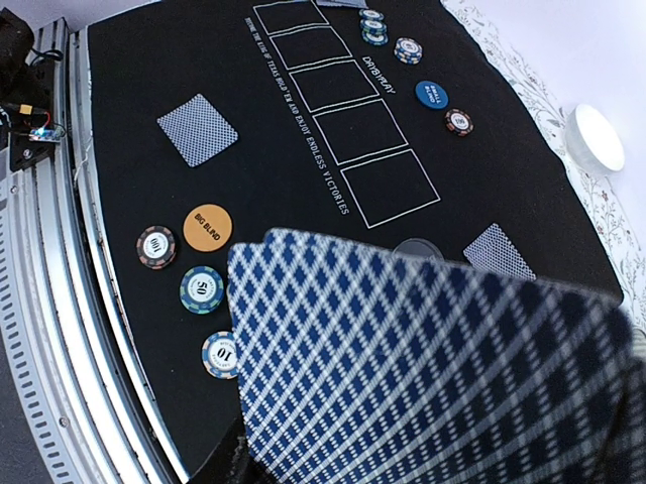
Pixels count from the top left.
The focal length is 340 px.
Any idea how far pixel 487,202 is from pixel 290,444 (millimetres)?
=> I get 391 mm.
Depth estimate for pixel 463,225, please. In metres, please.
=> It's about 0.367 m away.
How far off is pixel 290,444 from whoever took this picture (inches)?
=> It's 2.3 in away.
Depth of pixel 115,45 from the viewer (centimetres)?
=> It's 37.5 cm away.
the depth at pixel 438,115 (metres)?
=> That's 0.413 m.
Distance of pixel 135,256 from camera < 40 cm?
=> Yes.
